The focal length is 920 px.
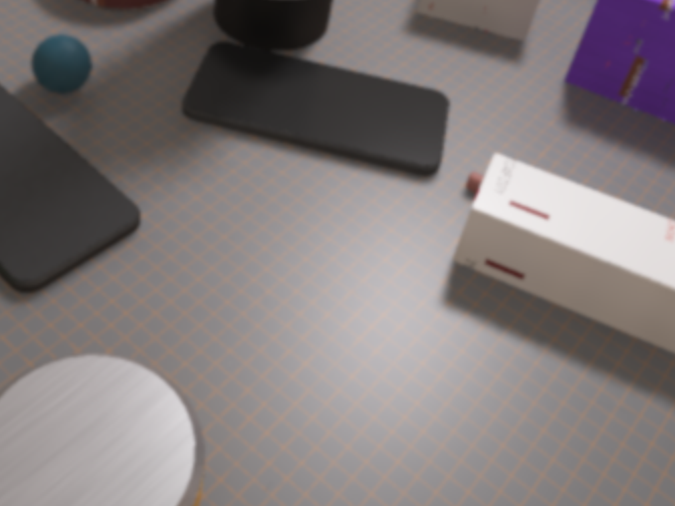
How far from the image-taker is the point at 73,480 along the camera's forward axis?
12.76 inches

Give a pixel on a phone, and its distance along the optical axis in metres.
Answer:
(3, 179), 0.442 metres

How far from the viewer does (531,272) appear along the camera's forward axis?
0.452 m

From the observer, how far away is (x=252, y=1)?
53.1 cm

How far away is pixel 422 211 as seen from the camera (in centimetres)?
48.7

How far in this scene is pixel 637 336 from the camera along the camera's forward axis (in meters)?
0.455

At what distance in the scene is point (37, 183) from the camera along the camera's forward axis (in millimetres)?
444

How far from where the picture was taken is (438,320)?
0.442 metres

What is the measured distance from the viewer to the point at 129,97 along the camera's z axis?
50.8 cm

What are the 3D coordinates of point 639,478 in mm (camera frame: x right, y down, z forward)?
(123, 90, 407)
